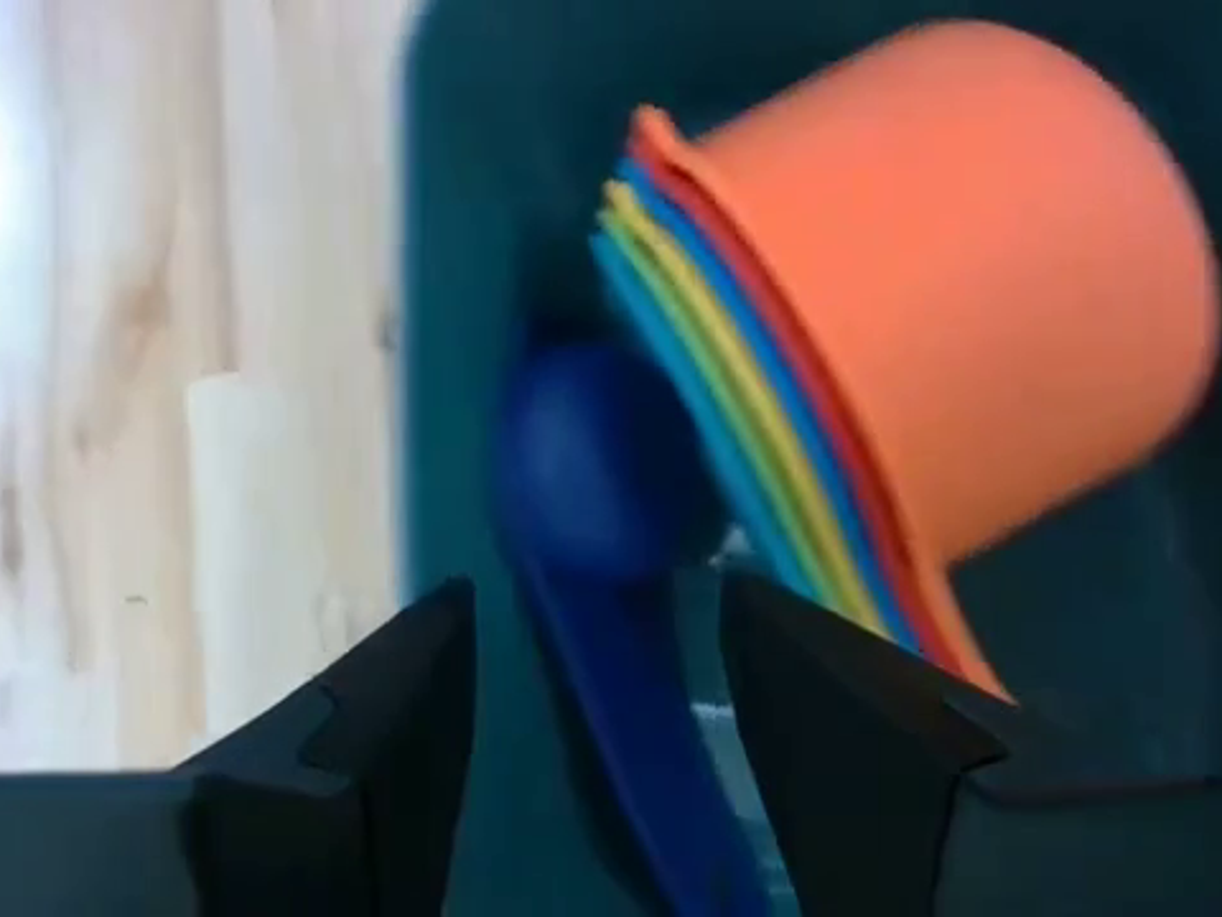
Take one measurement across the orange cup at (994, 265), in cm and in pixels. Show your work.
Physical span ~ 6.0 cm
Endpoints: (822, 366), (1172, 162)
Apparent span = sqrt((1172 - 822)**2 + (366 - 162)**2) = 405 px
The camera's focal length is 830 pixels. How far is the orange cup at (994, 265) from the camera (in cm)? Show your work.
Distance from the camera = focal length * physical span / apparent span = 830 * 6.0 / 405 = 12.3 cm
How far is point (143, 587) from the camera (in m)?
0.265
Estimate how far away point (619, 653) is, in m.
0.172
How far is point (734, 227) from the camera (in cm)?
12.0
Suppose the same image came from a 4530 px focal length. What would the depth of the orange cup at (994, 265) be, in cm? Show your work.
Distance from the camera = focal length * physical span / apparent span = 4530 * 6.0 / 405 = 67.1 cm
